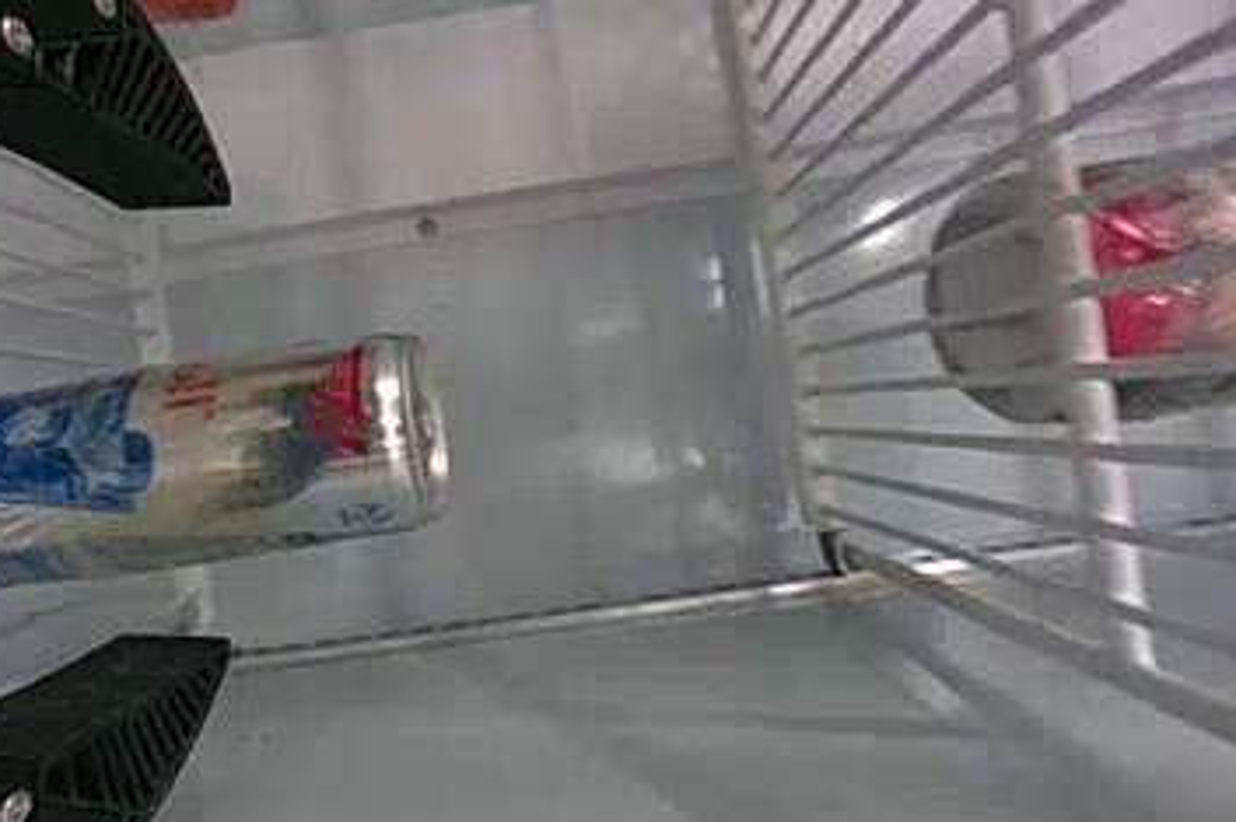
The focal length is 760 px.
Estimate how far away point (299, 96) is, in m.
0.345
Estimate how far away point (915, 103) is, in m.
0.325
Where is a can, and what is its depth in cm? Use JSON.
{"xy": [180, 463], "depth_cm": 18.1}
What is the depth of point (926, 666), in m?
0.223
